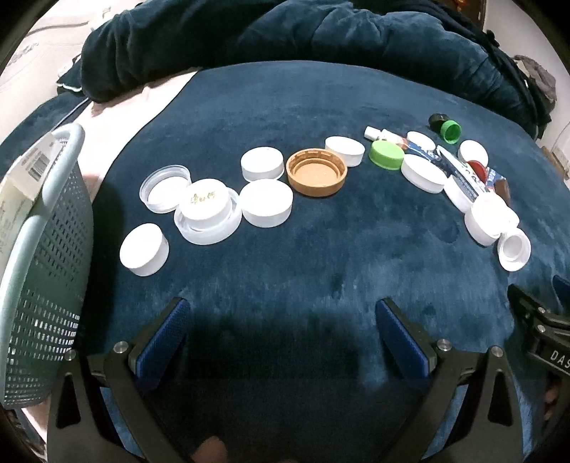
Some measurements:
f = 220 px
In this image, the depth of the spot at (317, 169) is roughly 14.8 cm.
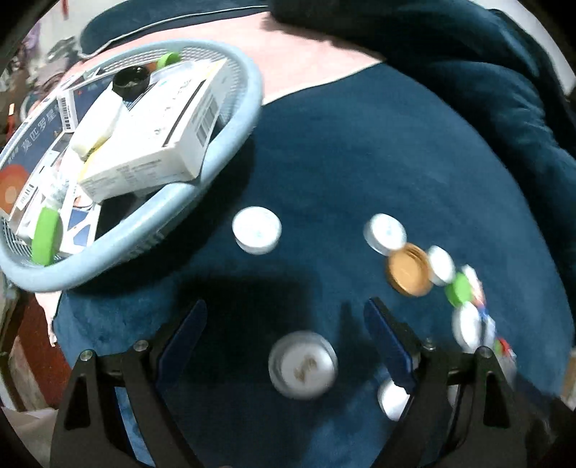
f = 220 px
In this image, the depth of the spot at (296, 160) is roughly 18.1 cm.
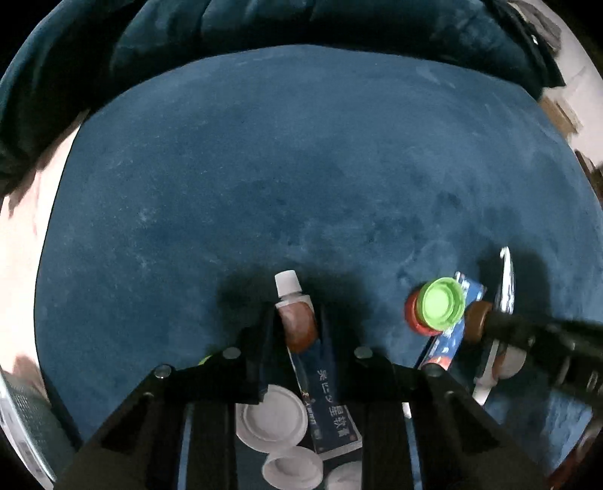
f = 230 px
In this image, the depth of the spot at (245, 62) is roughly 23.0 cm.
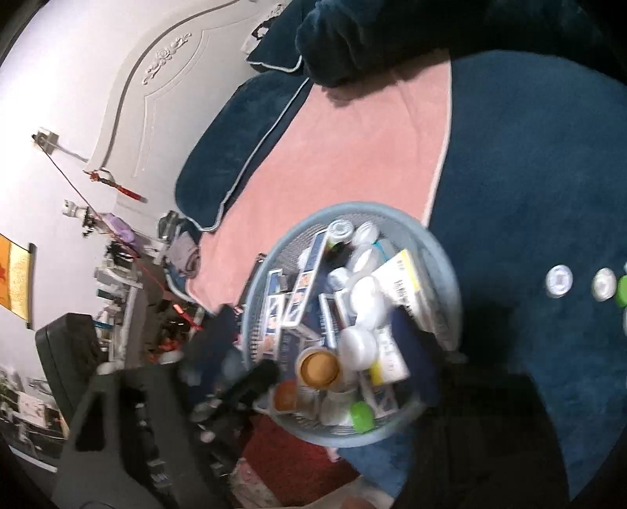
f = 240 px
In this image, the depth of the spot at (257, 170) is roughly 59.5 cm.
